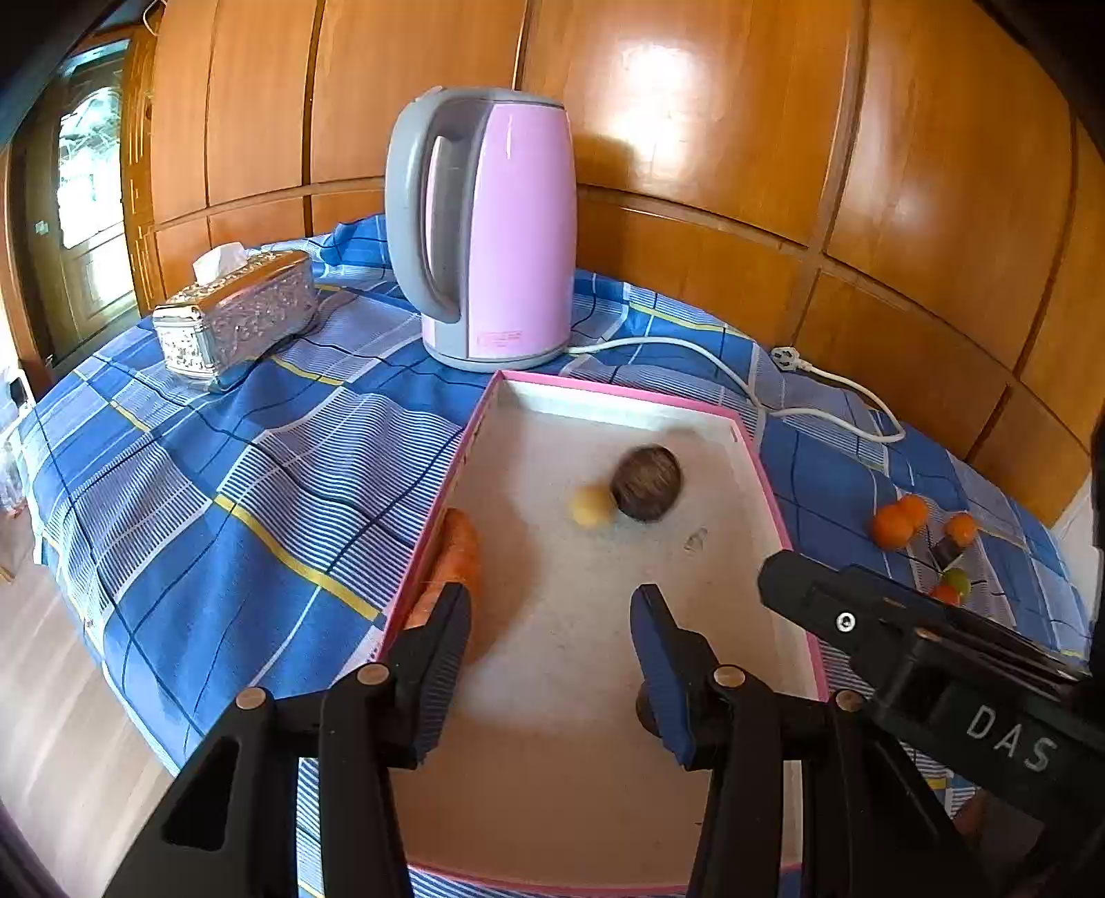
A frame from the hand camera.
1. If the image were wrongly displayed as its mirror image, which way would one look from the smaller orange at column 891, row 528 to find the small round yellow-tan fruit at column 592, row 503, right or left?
right
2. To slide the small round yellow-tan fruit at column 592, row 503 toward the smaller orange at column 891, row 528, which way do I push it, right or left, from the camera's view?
right
